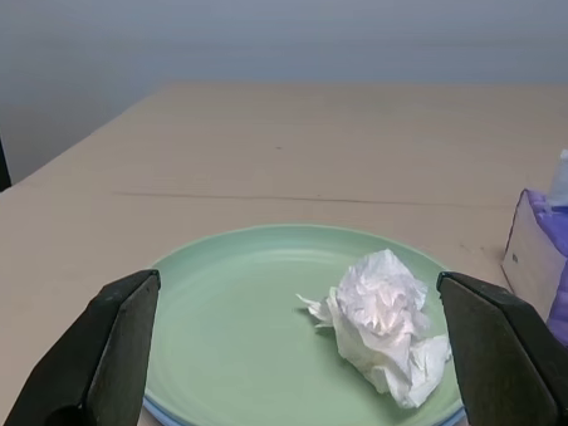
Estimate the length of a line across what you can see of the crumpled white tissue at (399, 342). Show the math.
Real size ~ 6.8 cm
Opposite edges: (347, 271), (434, 390)
Size in the image = sqrt((434 - 347)**2 + (390 - 271)**2) = 147 px
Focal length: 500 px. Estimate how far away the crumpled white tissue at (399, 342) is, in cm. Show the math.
Distance = focal length * real size / size in the image = 500 * 6.8 / 147 = 23.1 cm
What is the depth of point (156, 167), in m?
0.563
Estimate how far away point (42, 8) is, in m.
1.380
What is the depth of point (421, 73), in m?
1.326
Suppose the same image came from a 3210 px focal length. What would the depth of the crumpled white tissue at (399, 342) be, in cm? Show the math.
Distance = focal length * real size / size in the image = 3210 * 6.8 / 147 = 148.5 cm
